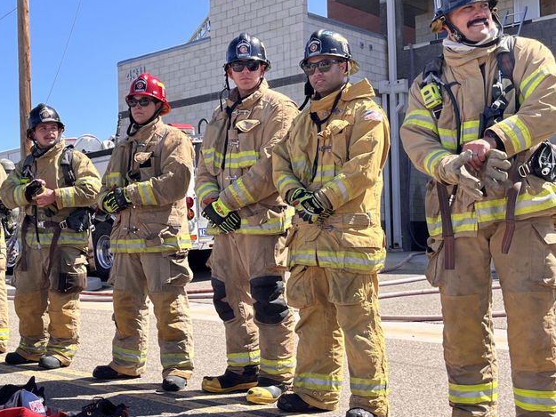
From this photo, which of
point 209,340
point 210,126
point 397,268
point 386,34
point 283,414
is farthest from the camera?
point 386,34

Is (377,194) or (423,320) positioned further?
(423,320)

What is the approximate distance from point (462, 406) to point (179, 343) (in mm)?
2358

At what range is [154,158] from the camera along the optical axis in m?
5.90

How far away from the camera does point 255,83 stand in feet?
17.9

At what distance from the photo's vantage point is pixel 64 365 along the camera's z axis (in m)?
6.57

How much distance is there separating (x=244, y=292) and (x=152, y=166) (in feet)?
4.15

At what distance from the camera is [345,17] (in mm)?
30737

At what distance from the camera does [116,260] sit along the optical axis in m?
5.97

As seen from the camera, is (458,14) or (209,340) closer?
(458,14)

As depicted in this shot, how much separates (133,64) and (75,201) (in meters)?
18.2

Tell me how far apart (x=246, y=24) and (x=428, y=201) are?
57.8ft

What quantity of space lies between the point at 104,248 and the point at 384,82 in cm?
999

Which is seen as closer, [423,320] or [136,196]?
[136,196]

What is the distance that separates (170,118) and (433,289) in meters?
13.5

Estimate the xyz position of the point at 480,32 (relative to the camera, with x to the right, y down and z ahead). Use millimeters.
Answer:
(1003, -879, 3979)

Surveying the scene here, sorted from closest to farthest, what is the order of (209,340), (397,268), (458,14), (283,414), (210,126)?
(458,14) → (283,414) → (210,126) → (209,340) → (397,268)

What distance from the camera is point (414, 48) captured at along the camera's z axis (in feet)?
67.4

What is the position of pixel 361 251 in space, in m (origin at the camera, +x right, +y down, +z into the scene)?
(0.46, 0.24, 4.35)

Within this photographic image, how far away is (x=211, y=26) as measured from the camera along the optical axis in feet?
72.0

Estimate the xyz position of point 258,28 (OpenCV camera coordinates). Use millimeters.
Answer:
(-534, -4792, 20608)

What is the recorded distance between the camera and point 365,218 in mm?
4451

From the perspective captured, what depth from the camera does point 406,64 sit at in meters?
20.8
